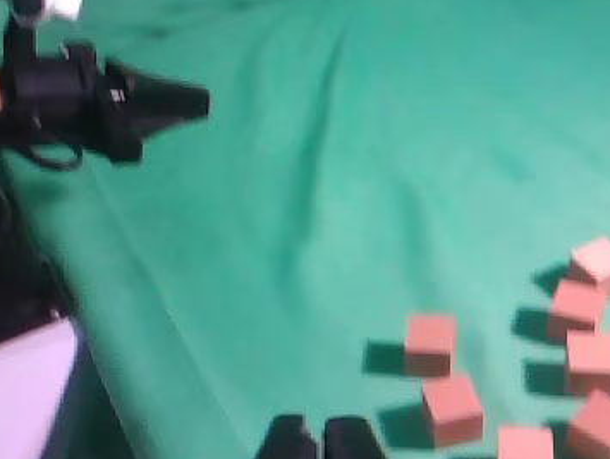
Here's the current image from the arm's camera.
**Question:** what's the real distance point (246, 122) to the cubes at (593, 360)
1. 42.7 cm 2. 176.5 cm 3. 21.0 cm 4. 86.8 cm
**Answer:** 1.

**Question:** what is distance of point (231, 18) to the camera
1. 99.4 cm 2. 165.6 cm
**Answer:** 1.

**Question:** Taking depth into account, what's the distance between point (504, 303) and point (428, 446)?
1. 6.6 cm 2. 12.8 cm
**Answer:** 2.

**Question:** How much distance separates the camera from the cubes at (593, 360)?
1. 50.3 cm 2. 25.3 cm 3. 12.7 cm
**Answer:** 1.

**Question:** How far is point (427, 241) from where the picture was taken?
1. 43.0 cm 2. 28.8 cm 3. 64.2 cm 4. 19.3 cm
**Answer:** 3.

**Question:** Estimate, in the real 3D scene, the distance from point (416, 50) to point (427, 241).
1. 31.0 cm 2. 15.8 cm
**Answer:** 1.

